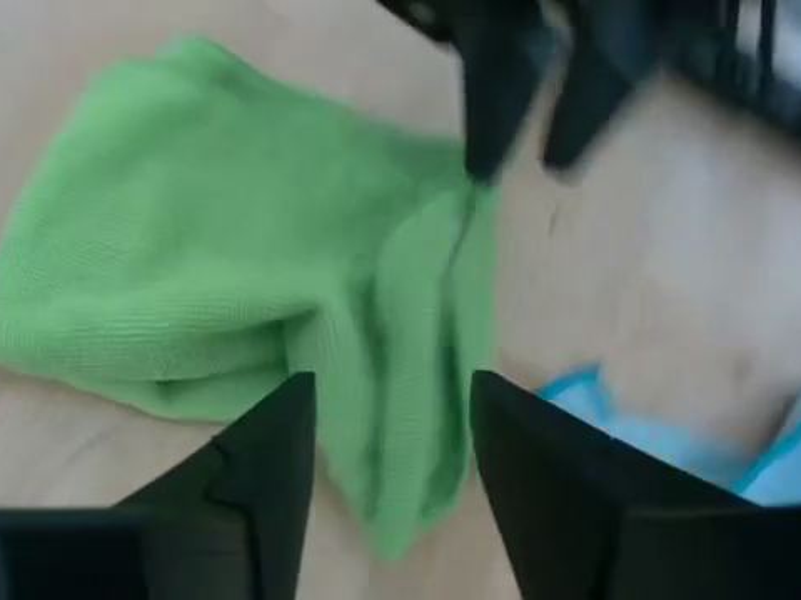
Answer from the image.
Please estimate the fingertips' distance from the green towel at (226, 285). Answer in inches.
~3.7 inches
